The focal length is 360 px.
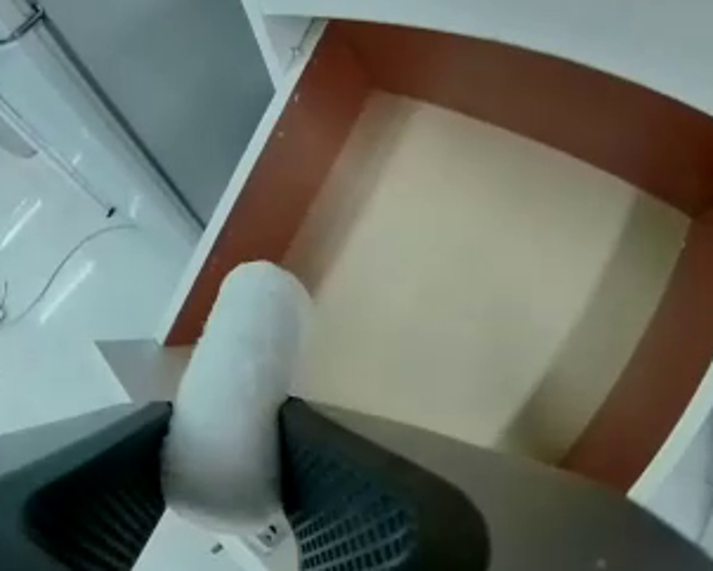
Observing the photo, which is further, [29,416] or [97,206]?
[97,206]

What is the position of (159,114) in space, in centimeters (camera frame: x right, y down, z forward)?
(-31.6, -28.9, 48.9)

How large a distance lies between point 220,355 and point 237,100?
2.295 feet

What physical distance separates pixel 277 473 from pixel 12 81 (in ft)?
2.407

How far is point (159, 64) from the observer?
0.443 meters

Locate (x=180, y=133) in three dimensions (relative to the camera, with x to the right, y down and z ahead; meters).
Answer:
(-0.305, -0.276, 0.549)

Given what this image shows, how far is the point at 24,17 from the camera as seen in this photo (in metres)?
0.228

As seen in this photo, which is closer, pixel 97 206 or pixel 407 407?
pixel 407 407

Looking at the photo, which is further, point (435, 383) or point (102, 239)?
point (102, 239)

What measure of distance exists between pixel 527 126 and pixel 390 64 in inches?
4.39

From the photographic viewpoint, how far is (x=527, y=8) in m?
0.120

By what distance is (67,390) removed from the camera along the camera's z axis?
75.4 centimetres

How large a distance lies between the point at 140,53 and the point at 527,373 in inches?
24.36

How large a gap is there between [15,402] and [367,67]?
123.9 centimetres

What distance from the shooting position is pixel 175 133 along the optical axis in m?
0.540

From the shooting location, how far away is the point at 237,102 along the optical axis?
0.646 m

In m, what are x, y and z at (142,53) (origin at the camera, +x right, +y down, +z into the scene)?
(-0.305, -0.360, 0.405)

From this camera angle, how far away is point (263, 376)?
4.16 inches

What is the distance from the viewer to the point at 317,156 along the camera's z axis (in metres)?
0.286

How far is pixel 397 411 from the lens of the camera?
28.8 centimetres

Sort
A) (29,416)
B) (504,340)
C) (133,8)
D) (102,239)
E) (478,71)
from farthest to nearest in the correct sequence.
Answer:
(102,239)
(29,416)
(133,8)
(504,340)
(478,71)

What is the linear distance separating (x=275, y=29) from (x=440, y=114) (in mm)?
153

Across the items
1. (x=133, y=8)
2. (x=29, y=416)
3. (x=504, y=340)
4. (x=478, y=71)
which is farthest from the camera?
(x=29, y=416)
